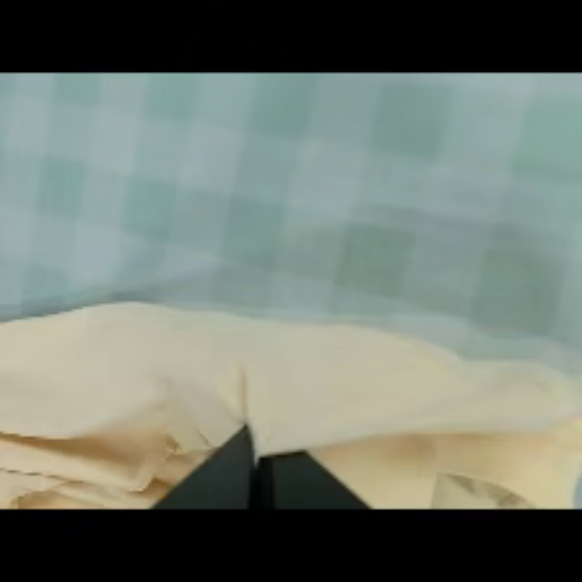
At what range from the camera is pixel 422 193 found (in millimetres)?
328

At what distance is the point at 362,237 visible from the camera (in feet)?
1.133

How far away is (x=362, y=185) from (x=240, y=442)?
213 millimetres

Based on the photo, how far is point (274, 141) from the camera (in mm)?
361

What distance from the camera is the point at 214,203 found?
381 millimetres

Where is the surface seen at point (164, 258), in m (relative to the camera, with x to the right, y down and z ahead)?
(-0.059, -0.044, 0.399)

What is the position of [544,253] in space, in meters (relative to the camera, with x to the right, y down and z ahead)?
(0.151, -0.037, 0.310)

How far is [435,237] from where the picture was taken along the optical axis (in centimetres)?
32.9

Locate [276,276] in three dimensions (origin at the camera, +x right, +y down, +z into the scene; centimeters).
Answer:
(1.5, -2.9, 36.9)

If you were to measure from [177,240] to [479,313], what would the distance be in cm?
19.3

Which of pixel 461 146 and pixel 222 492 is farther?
pixel 461 146

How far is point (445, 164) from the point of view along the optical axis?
322 millimetres

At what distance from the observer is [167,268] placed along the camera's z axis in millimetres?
399

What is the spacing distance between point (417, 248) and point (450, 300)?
3.4cm

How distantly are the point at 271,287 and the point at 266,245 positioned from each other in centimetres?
2.6

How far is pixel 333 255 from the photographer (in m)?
0.354

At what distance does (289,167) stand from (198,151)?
2.49 inches

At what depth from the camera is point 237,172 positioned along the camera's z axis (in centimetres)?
37.2

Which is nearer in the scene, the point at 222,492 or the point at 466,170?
the point at 222,492

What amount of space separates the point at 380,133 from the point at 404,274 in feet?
0.263
